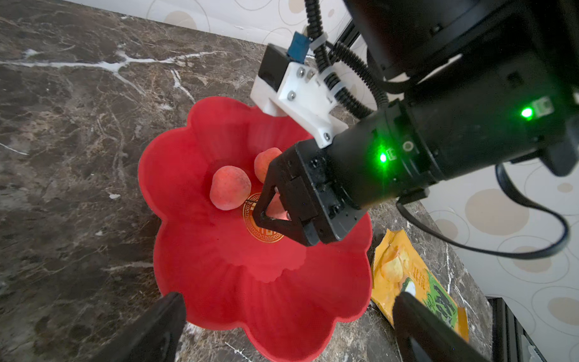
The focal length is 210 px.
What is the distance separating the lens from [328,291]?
0.221 m

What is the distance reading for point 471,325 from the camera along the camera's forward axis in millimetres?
392

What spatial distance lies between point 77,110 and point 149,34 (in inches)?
6.17

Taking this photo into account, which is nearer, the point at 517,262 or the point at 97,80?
the point at 97,80

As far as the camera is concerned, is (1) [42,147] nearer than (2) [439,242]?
Yes

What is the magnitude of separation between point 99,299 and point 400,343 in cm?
19.2

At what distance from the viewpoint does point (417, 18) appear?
90mm

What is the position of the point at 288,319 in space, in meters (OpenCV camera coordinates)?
(-0.001, 0.112, 0.184)

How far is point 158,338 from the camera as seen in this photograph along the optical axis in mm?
76

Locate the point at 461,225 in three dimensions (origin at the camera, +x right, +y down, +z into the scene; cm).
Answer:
(43.3, 10.6, 53.8)

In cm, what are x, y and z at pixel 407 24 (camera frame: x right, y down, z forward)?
(5.1, -6.3, 9.2)

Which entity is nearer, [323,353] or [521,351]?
[323,353]

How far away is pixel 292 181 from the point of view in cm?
14.6

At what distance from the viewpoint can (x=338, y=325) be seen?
9.59 inches

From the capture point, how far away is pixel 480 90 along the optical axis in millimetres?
98

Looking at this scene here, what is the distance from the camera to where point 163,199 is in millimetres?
160

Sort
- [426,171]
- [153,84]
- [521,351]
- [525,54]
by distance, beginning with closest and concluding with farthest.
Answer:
[525,54] < [426,171] < [153,84] < [521,351]

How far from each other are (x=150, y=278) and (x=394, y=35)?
222 mm

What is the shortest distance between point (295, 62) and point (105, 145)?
18.7 centimetres

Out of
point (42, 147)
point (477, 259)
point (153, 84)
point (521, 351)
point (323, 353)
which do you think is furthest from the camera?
point (477, 259)

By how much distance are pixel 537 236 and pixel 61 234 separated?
0.760 m

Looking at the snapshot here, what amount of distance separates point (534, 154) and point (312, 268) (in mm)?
202

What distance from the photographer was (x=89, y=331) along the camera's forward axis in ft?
0.460
